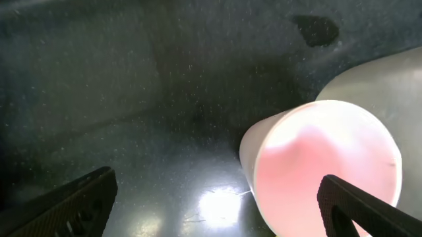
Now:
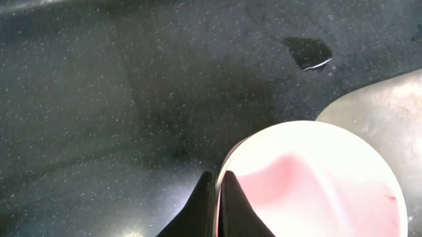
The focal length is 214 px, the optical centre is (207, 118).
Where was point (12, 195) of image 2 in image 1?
[62, 148]
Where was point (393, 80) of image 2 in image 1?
[401, 55]
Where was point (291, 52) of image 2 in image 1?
[299, 29]
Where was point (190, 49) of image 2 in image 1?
[206, 27]
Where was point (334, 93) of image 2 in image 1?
[339, 67]
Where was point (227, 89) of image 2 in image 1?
[239, 62]
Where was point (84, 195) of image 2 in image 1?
[117, 150]
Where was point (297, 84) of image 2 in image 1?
[304, 58]
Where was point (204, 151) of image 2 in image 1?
[218, 117]
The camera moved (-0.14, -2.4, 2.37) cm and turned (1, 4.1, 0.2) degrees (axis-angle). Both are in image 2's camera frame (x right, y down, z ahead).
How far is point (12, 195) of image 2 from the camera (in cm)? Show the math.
Same point in image 1: (62, 148)
Lens distortion: small
Without the rotation = (62, 148) rotated by (-1, -4.1, -0.2) degrees = (38, 154)
Shift in y = 154 − 195 = -41 px
Pixels from centre = 154 − 118 = 36 px
Depth = (focal length × move down − pixels from centre × move ahead) ÷ shift = (214 × (-2.4) − 36 × 2.37) ÷ (-41) = (-513.6 − 85.32) ÷ (-41) = -598.92 ÷ (-41) = 14.6 cm
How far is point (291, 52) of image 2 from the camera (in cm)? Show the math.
Same point in image 1: (299, 29)
Lens distortion: small
Without the rotation = (299, 29) rotated by (-1, -4.1, -0.2) degrees = (281, 35)
Shift in y = 35 − 52 = -17 px
Pixels from centre = 35 − 118 = -83 px
Depth = (focal length × move down − pixels from centre × move ahead) ÷ shift = (214 × (-2.4) − (-83) × 2.37) ÷ (-17) = (-513.6 − (-196.71)) ÷ (-17) = -316.89 ÷ (-17) = 18.6 cm
